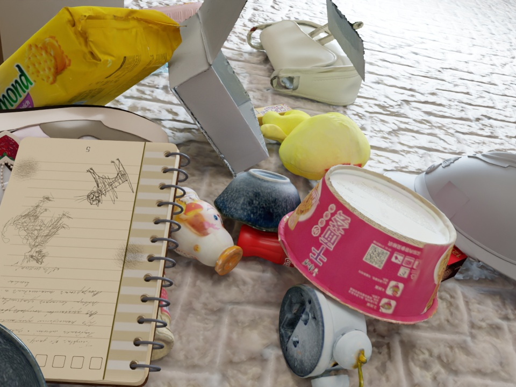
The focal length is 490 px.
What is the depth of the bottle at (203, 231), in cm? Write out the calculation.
Endpoints: (176, 201), (242, 253)
Real span ≈ 9.1 cm
Apparent span = √((242 − 176)² + (253 − 201)²) = 84 px
Depth = focal length × real span ÷ apparent span = 490 × 9.1 ÷ 84 = 53.1 cm
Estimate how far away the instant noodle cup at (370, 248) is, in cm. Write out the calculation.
Endpoints: (279, 221), (437, 301)
Real span ≈ 17.5 cm
Apparent span = √((437 − 279)² + (301 − 221)²) = 177 px
Depth = focal length × real span ÷ apparent span = 490 × 17.5 ÷ 177 = 48.4 cm
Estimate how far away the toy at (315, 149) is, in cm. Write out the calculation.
Endpoints: (264, 137), (369, 144)
Real span ≈ 15.3 cm
Apparent span = √((369 − 264)² + (144 − 137)²) = 105 px
Depth = focal length × real span ÷ apparent span = 490 × 15.3 ÷ 105 = 71.4 cm
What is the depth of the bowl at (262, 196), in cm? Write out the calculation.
Endpoints: (279, 174), (239, 221)
Real span ≈ 7.3 cm
Apparent span = √((279 − 239)² + (221 − 174)²) = 62 px
Depth = focal length × real span ÷ apparent span = 490 × 7.3 ÷ 62 = 57.7 cm
